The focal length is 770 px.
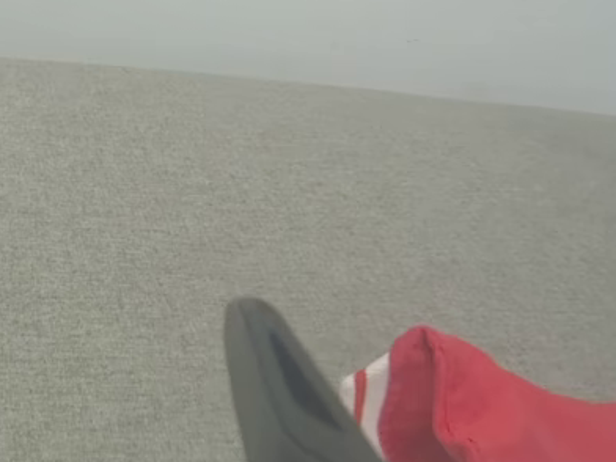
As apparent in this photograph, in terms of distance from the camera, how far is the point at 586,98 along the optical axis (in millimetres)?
847

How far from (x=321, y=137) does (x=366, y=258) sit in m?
0.11

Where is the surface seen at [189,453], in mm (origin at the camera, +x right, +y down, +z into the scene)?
(-37, 71, 241)

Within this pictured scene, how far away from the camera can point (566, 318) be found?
1.198 ft

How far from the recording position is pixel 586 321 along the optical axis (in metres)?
0.37

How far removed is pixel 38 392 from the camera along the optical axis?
238mm

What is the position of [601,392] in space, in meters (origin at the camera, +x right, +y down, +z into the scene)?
(0.110, 0.063, 0.331)

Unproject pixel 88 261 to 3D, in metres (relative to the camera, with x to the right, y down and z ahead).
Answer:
(-0.085, 0.012, 0.296)

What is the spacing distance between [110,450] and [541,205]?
290 mm

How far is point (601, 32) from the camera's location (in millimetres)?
802

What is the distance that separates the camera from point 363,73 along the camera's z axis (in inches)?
29.04

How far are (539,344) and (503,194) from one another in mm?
120

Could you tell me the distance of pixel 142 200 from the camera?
34.0cm

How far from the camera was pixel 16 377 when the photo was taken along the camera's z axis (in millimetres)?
238

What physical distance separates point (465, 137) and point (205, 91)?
6.16 inches

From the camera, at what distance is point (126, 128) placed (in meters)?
0.40

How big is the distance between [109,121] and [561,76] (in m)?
0.55
